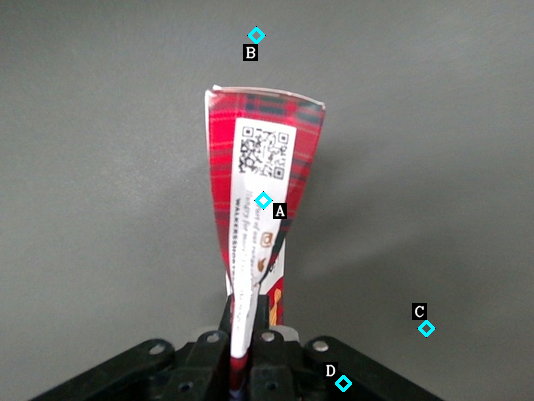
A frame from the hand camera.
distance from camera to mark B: 22.6 centimeters
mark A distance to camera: 12.0 centimeters
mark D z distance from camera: 9.4 centimeters
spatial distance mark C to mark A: 20.1 centimeters
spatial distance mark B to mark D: 21.8 centimeters
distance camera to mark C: 24.7 centimeters
